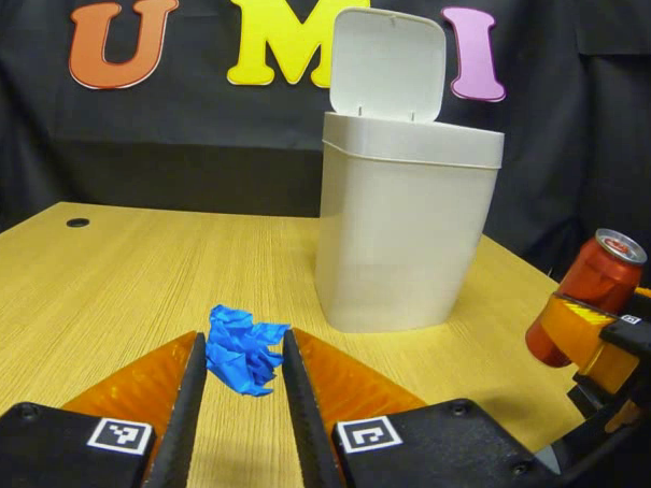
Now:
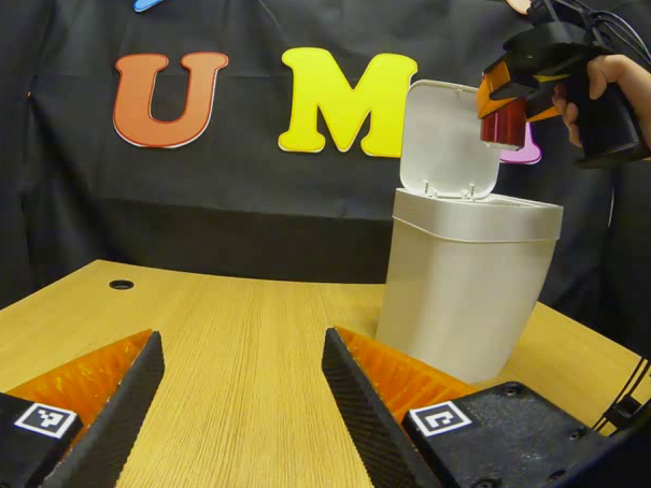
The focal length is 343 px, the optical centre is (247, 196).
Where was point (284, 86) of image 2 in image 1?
[233, 23]
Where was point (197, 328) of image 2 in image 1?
[140, 260]
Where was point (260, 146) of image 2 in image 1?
[210, 81]
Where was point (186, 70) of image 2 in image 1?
[138, 15]
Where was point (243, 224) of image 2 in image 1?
[194, 158]
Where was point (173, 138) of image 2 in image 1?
[126, 78]
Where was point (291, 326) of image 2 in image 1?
[233, 255]
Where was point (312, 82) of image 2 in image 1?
[260, 18]
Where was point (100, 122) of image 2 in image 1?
[57, 69]
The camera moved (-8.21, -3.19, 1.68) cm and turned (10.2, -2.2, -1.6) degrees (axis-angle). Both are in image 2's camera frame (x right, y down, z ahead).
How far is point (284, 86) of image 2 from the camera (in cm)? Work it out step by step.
Same point in image 1: (233, 23)
Lens distortion: too large to triangulate
Estimated depth: about 78.2 cm
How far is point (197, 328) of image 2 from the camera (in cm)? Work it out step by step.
Same point in image 1: (140, 260)
Lens distortion: too large to triangulate
Estimated depth: about 47.9 cm
